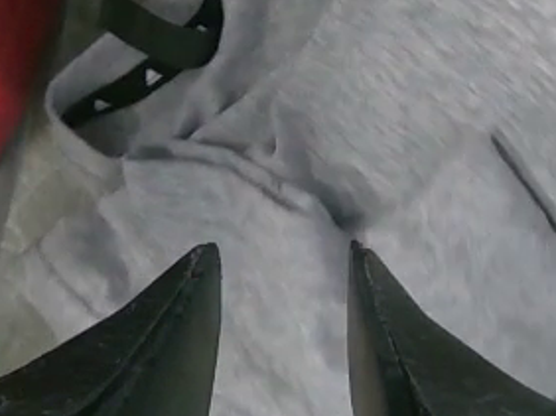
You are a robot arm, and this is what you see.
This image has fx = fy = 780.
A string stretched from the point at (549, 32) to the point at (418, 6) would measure 39 mm.
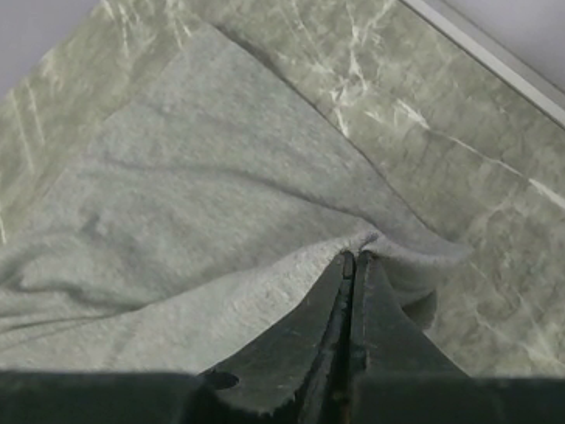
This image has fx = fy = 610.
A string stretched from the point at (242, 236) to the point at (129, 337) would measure 110 mm.
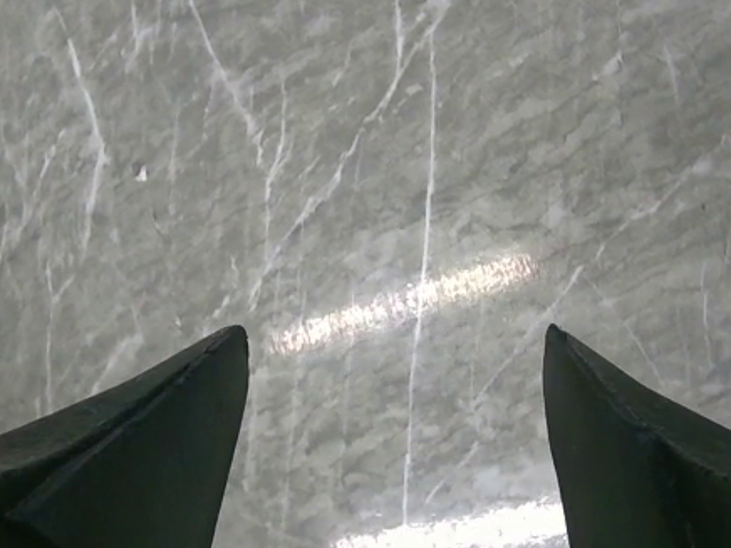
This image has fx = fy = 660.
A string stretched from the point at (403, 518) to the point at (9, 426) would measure 326 mm.
